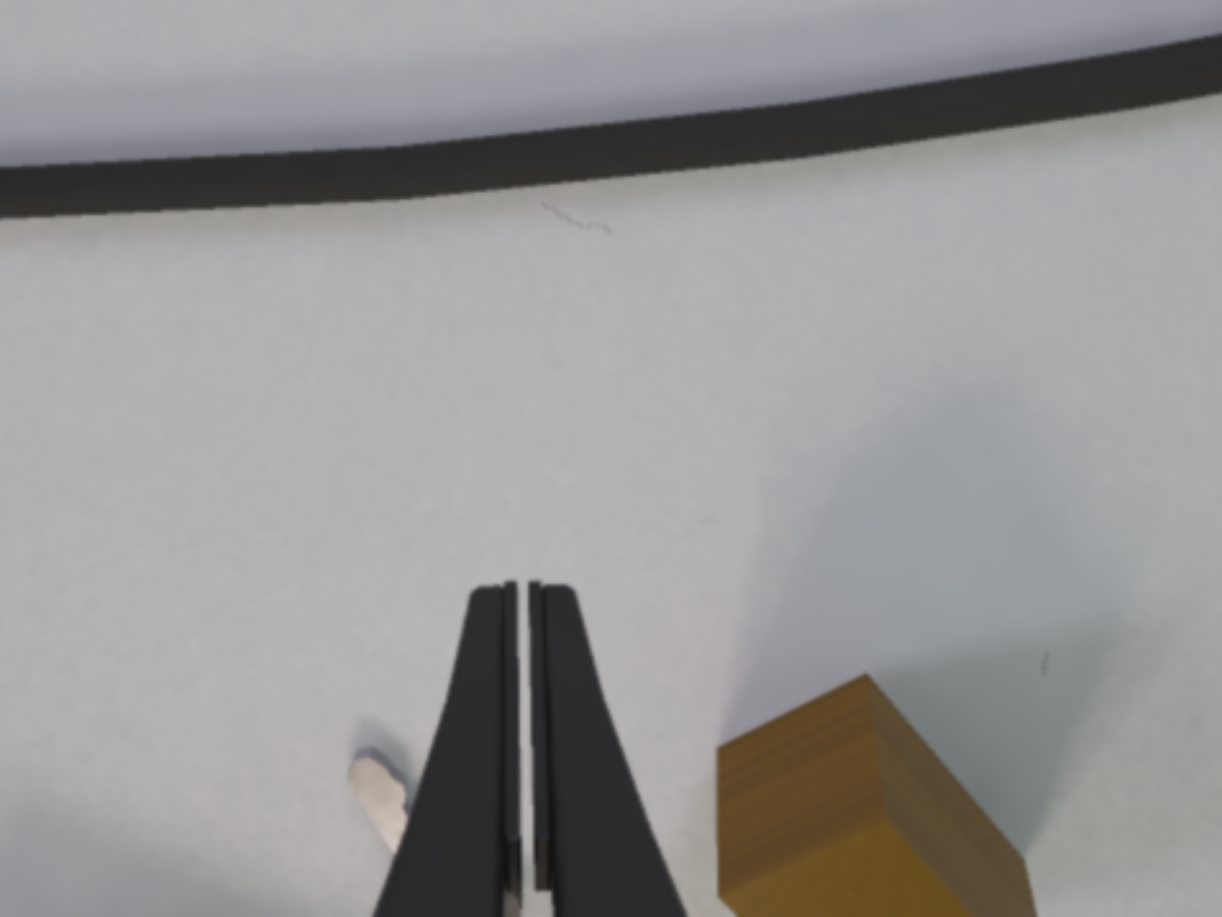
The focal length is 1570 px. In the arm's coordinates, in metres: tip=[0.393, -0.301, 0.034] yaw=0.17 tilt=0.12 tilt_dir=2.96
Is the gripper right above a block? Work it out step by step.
Block: at (856, 820)
Where the gripper would land: (580, 252)
Error right in the image ≈ 0.039 m
Error up in the image ≈ -0.068 m
Image right, in the arm's axes = (cos(yaw), sin(yaw)) = (cos(0.17), sin(0.17)) = (0.986, 0.169)
Image up, in the arm's axes = (-sin(yaw), cos(yaw)) = (-0.169, 0.986)
Move = error right * image right + error up * image up = 0.039 * (0.986, 0.169) + (-0.068) * (-0.169, 0.986) = (0.050, -0.060) m
New position = tip + move = (0.393, -0.301) + (0.050, -0.060) = (0.443, -0.361) m
Distance to move = sqrt(0.050^2 + (-0.060)^2) = 0.078 m
Lined up (within 0.02 m)? 0.078 >= 0.02, so no
